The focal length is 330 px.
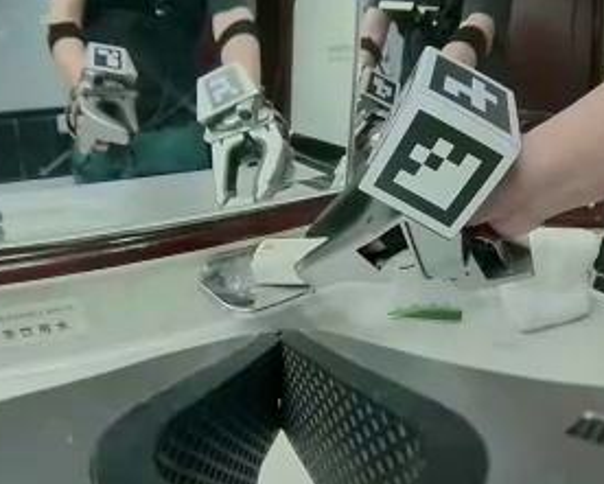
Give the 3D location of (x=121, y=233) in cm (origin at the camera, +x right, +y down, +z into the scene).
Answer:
(-16.4, -0.3, 27.7)

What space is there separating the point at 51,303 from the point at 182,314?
0.132m

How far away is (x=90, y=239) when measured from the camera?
0.262 m

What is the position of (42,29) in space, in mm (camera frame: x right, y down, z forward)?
(-1675, -1290, 1443)

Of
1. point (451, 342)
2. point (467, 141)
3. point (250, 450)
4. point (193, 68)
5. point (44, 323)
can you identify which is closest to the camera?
point (250, 450)

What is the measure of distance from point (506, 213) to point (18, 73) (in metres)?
2.560

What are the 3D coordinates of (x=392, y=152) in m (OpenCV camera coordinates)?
(0.048, -0.046, 0.166)

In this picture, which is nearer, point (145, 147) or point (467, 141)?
point (467, 141)

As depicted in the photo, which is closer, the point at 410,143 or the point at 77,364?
the point at 410,143

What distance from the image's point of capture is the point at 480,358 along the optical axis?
34.4 cm

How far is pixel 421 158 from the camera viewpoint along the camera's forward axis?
0.533ft

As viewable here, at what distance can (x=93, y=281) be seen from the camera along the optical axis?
0.902 ft

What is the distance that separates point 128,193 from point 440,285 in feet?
2.234

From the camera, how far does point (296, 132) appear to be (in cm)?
96.1

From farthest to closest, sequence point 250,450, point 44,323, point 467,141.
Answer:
point 44,323 > point 467,141 > point 250,450

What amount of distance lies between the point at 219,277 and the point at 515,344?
339mm

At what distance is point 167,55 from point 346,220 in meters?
0.713

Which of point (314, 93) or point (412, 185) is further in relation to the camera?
point (314, 93)

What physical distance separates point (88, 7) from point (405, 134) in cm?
84.4

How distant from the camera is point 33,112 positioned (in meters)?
1.684

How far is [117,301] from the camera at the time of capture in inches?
11.67

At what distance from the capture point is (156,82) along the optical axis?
28.46 inches

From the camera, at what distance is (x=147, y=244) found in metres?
0.290
